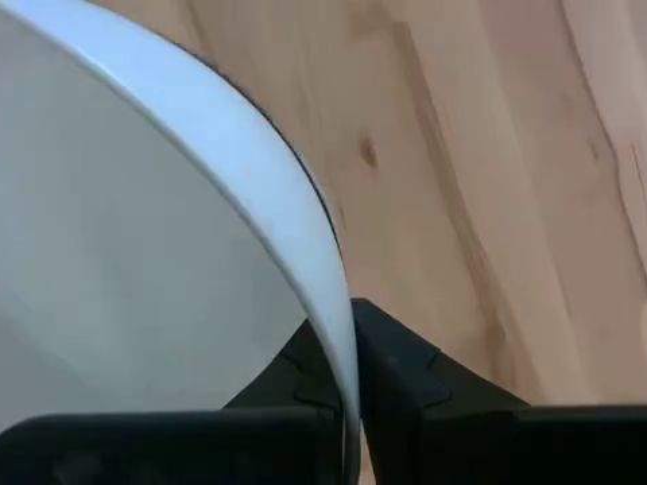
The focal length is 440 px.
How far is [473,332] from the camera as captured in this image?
0.286 meters

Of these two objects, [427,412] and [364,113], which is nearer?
[427,412]

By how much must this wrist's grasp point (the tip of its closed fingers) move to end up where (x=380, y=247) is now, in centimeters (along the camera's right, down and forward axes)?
(2.8, -1.5, 16.8)

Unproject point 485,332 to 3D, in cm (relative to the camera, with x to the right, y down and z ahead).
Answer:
(10.5, 5.8, 28.6)

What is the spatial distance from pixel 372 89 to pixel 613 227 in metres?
0.179

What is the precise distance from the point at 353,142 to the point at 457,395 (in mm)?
224

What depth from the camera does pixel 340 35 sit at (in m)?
0.265

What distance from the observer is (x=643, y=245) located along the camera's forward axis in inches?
11.29

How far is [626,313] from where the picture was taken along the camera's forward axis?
290mm

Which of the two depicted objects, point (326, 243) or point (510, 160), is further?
point (510, 160)

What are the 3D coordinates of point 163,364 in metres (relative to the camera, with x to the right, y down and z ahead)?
(-0.047, 0.036, 0.129)

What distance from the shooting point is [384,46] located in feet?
0.875

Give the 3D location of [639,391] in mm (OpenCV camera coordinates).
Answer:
(212, 100, 296)

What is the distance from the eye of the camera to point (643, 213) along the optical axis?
0.285 meters

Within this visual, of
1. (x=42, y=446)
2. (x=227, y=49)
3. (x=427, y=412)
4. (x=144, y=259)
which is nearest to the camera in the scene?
(x=42, y=446)

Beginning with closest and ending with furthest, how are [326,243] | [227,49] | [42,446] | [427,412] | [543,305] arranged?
1. [42,446]
2. [427,412]
3. [326,243]
4. [227,49]
5. [543,305]

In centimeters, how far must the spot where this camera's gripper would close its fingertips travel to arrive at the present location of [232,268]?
3.4

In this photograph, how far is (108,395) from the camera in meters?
0.135

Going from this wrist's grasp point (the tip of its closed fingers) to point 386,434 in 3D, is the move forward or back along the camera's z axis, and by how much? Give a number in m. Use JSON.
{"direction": "back", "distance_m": 0.032}

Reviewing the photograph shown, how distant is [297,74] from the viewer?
0.266m

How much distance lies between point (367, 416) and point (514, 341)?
233 millimetres

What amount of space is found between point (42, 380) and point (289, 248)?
11.3cm

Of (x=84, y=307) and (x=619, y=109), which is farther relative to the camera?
(x=619, y=109)

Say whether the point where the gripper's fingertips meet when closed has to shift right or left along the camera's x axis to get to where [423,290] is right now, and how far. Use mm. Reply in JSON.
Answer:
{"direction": "right", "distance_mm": 55}

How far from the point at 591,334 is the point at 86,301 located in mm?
298

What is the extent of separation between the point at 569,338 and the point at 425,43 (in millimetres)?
211

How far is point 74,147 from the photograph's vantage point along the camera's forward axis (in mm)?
109
